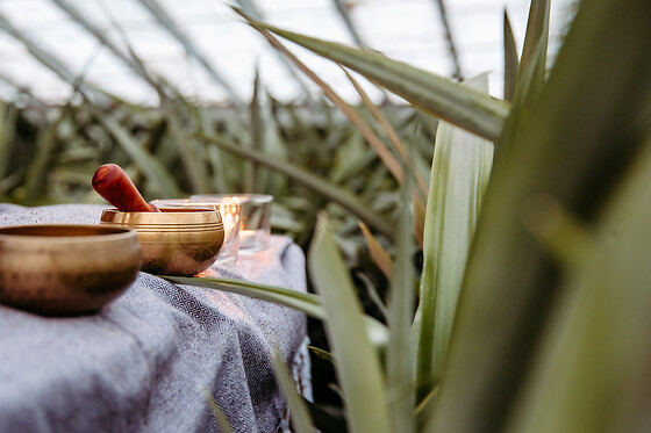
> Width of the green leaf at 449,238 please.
Approximately 0.043m
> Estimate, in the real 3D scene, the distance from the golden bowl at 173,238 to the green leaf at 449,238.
Approximately 0.290m
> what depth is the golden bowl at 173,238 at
Approximately 0.916m
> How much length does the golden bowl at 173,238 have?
Approximately 0.129m
